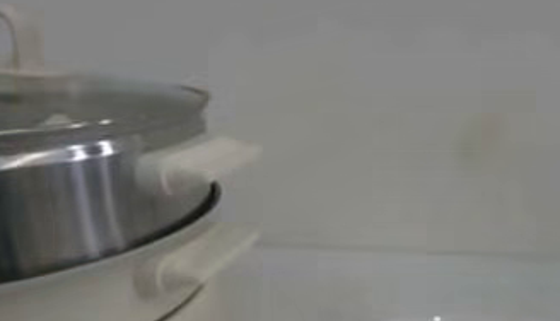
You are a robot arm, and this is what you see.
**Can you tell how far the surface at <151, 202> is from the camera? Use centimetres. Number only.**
34

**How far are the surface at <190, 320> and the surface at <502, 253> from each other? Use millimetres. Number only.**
425

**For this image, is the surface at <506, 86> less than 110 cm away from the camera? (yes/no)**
yes

